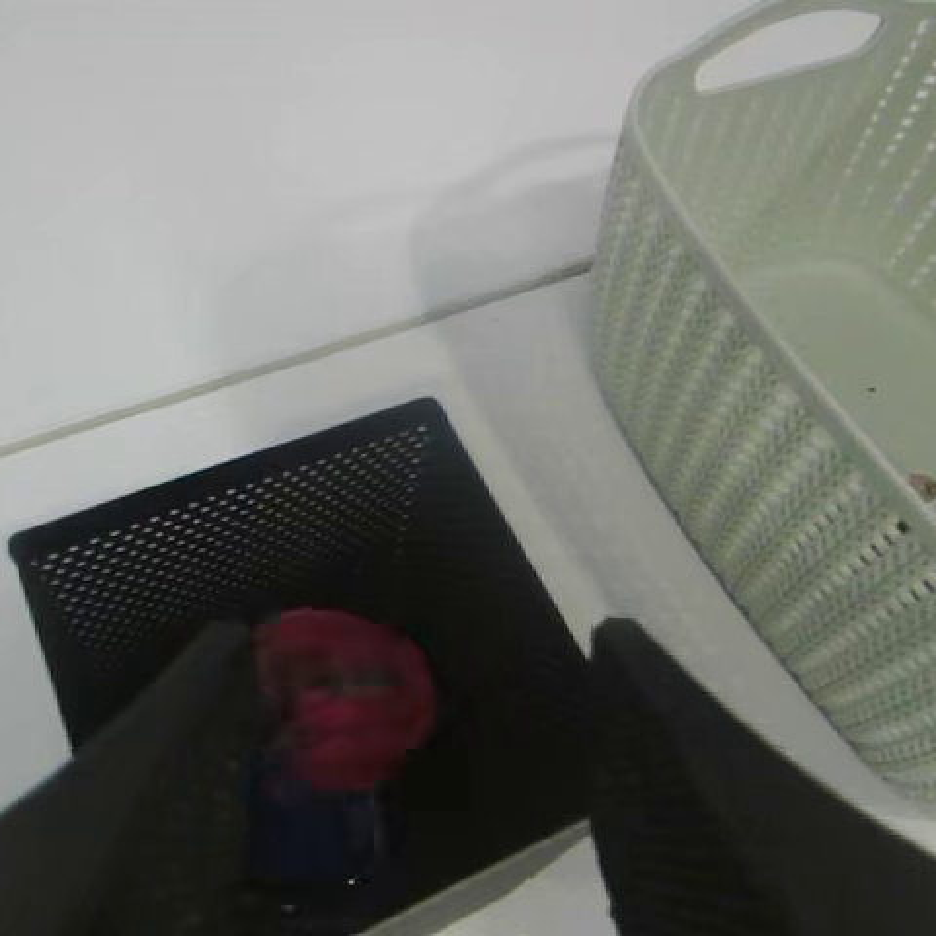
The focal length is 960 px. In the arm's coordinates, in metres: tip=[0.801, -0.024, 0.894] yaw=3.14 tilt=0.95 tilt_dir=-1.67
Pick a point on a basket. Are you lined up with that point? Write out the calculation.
Basket: at (810, 332)
Spot straight below the gripper: (344, 863)
Gap right in the picture ≈ 0.153 m
Gap up in the picture ≈ 0.173 m
Picture right, in the arm's axes = (cos(yaw), sin(yaw)) = (cos(3.14), sin(3.14)) = (-1.000, 0.002)
Picture up, in the arm's axes = (-sin(yaw), cos(yaw)) = (-0.002, -1.000)
Move = gap right * picture right + gap up * picture up = 0.153 * (-1.000, 0.002) + 0.173 * (-0.002, -1.000) = (-0.153, -0.173) m
Target = tip + move = (0.801, -0.024) + (-0.153, -0.173) = (0.648, -0.197) m
Distance to move = sqrt((-0.153)^2 + (-0.173)^2) = 0.231 m
Lined up (within 0.02 m)? 0.231 >= 0.02, so no
